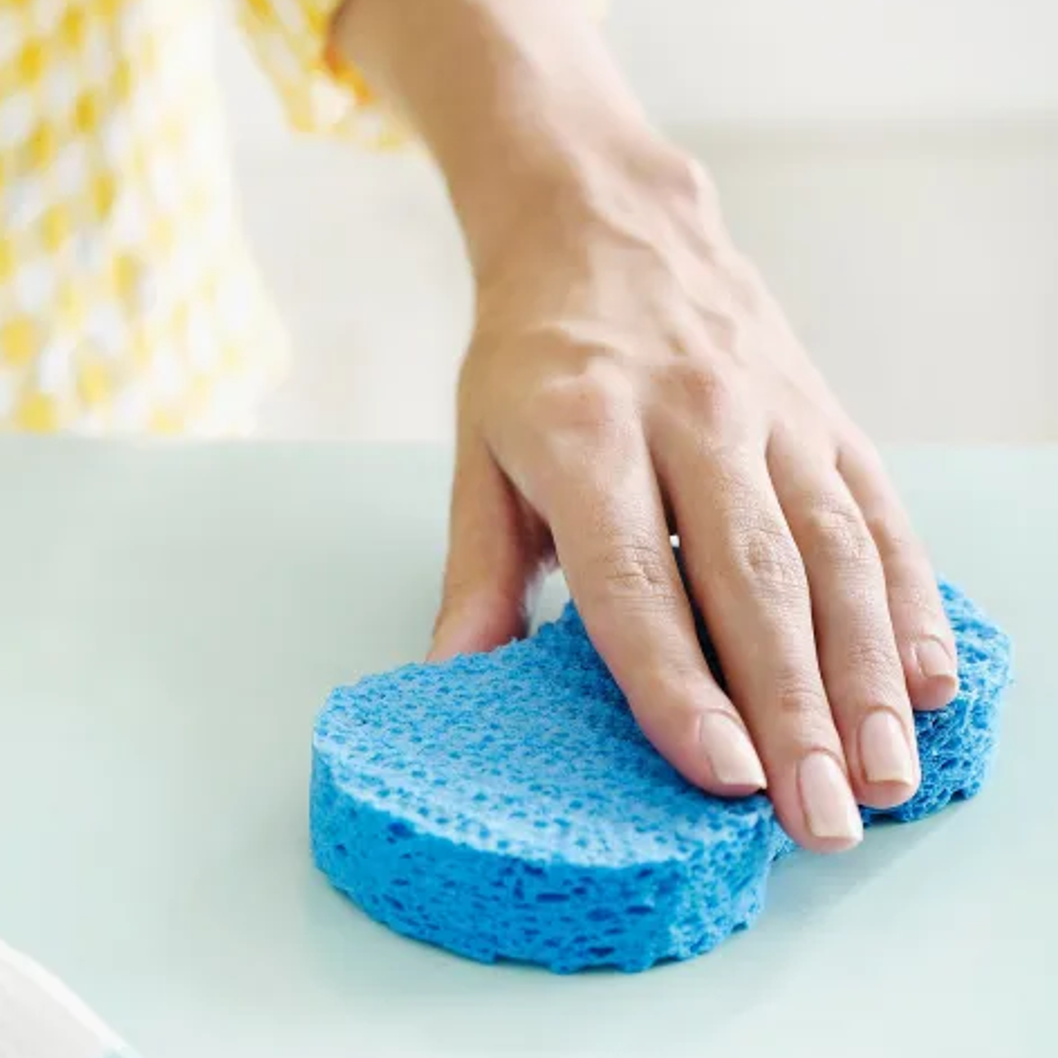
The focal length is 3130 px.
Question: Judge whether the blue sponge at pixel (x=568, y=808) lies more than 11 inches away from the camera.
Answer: yes

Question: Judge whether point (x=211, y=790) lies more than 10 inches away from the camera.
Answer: yes

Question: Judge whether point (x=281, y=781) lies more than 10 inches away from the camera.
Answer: yes

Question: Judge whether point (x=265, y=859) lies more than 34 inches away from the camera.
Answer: no

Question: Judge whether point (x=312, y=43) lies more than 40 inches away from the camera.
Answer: no

